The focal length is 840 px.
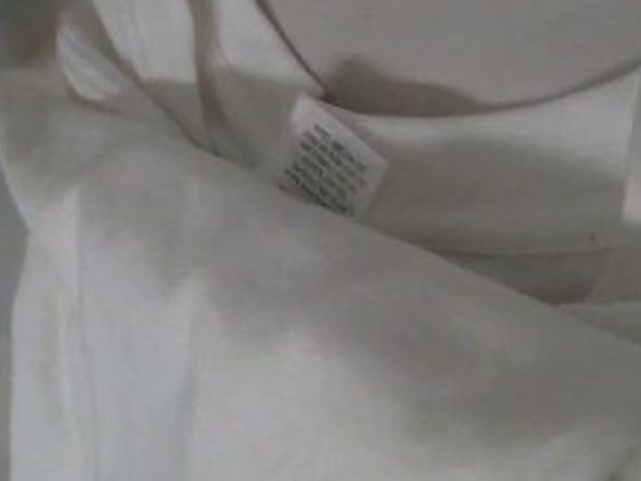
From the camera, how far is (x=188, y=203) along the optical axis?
0.197 metres

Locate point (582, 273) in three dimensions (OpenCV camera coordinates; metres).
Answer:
(0.050, 0.006, 0.159)

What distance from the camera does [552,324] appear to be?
13.9 centimetres

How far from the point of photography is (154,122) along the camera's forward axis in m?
0.252

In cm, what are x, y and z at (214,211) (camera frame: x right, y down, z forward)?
(-2.4, -0.6, 19.1)

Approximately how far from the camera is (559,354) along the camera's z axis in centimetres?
13.5

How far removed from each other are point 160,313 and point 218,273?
22 millimetres

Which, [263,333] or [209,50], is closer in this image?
[263,333]

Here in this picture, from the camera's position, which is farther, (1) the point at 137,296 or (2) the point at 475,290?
(1) the point at 137,296

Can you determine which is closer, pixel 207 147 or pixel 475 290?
pixel 475 290

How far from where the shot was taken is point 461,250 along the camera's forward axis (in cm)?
18.0

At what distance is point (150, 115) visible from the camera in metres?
0.252

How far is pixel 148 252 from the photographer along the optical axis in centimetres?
20.0

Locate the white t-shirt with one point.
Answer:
(367, 445)

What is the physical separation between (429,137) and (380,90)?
1.9cm

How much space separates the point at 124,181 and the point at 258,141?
0.038m

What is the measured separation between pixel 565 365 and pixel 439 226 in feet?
0.187

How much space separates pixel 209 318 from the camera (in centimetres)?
18.0
